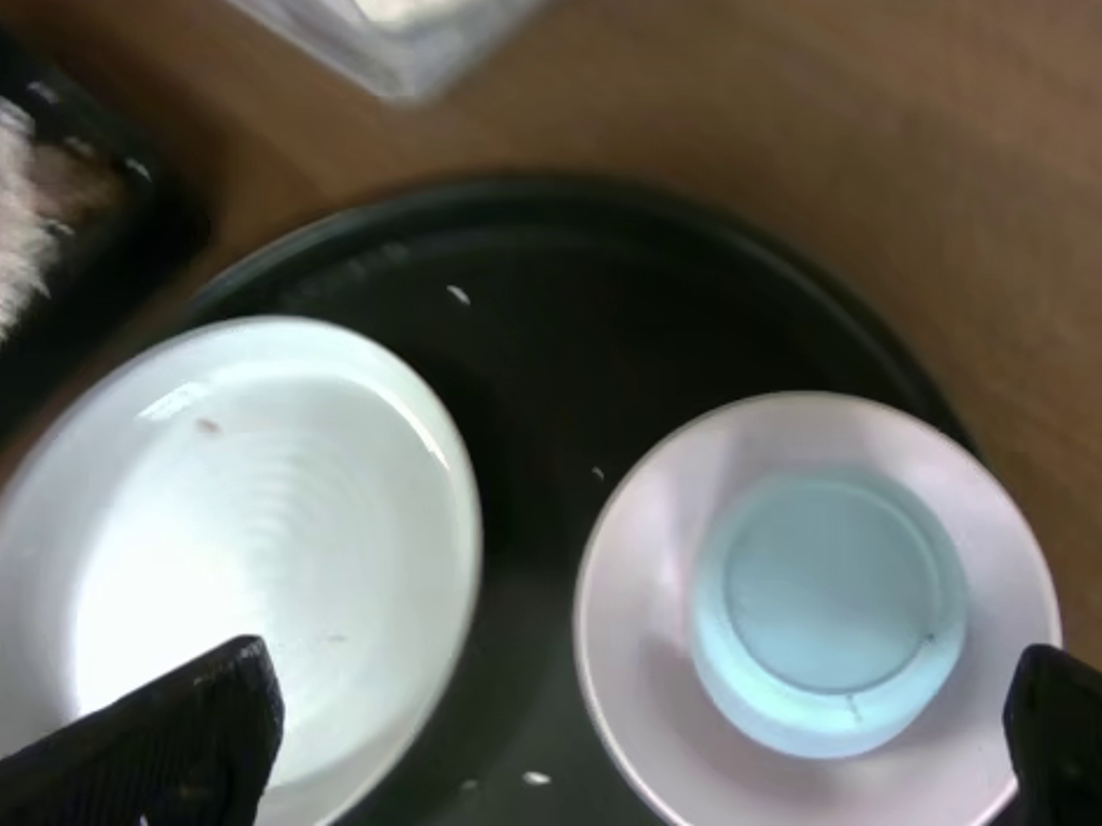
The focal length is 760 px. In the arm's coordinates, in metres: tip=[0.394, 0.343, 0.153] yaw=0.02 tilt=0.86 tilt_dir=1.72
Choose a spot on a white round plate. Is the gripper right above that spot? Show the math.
White round plate: at (714, 780)
Spot straight below the gripper: (702, 712)
Gap right in the picture: about 0.003 m
Gap up in the picture: about -0.017 m
Picture right, in the arm's axes = (cos(yaw), sin(yaw)) = (cos(0.02), sin(0.02)) = (1.000, 0.020)
Picture up, in the arm's axes = (-sin(yaw), cos(yaw)) = (-0.020, 1.000)
Move = gap right * picture right + gap up * picture up = 0.003 * (1.000, 0.020) + (-0.017) * (-0.020, 1.000) = (0.003, -0.017) m
New position = tip + move = (0.394, 0.343) + (0.003, -0.017) = (0.397, 0.326) m
Length of the move = sqrt(0.003^2 + (-0.017)^2) = 0.017 m
Lined up (within 0.02 m)? 0.017 < 0.02, so yes
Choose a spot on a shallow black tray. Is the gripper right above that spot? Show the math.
Shallow black tray: at (588, 310)
Spot straight below the gripper: (702, 712)
Gap right in the picture: about -0.041 m
Gap up in the picture: about 0.146 m
Picture right, in the arm's axes = (cos(yaw), sin(yaw)) = (cos(0.02), sin(0.02)) = (1.000, 0.020)
Picture up, in the arm's axes = (-sin(yaw), cos(yaw)) = (-0.020, 1.000)
Move = gap right * picture right + gap up * picture up = -0.041 * (1.000, 0.020) + 0.146 * (-0.020, 1.000) = (-0.044, 0.145) m
New position = tip + move = (0.394, 0.343) + (-0.044, 0.145) = (0.350, 0.488) m
Length of the move = sqrt((-0.044)^2 + 0.145^2) = 0.152 m
Lined up (within 0.02 m)? 0.152 >= 0.02, so no
